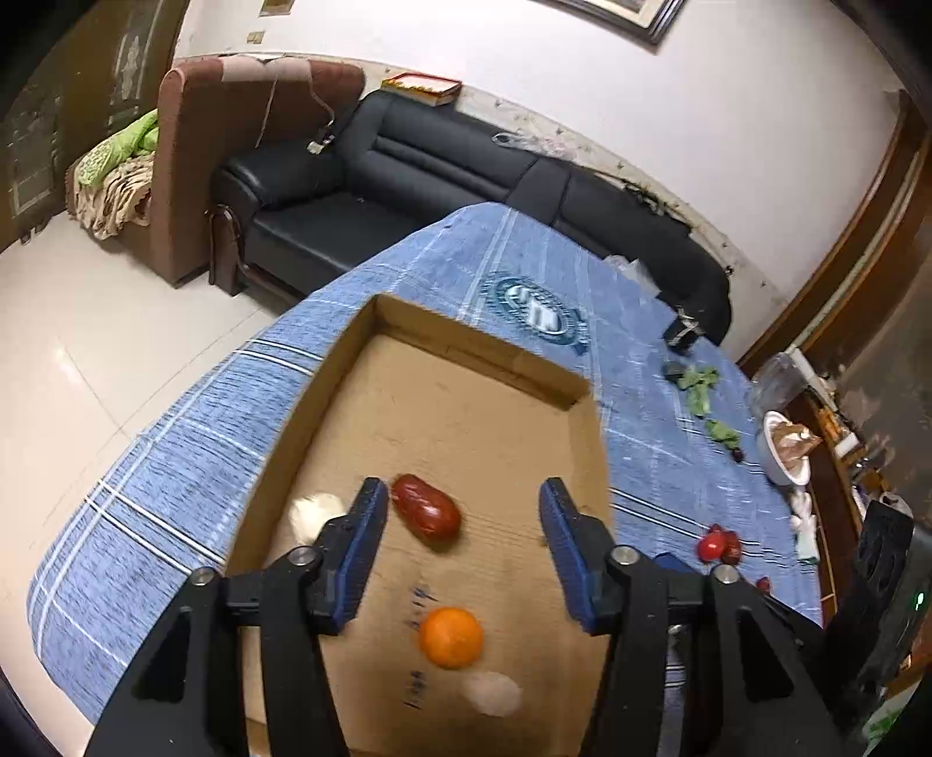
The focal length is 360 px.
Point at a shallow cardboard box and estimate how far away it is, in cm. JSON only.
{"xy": [412, 390], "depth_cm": 26.6}
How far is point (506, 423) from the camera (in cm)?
28.4
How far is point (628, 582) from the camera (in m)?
0.07
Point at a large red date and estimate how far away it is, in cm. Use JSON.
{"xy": [435, 519], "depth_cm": 18.1}
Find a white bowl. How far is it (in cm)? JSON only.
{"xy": [768, 456], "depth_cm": 42.7}
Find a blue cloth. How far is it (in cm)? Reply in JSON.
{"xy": [166, 508], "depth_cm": 13.5}
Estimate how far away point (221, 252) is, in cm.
108.9
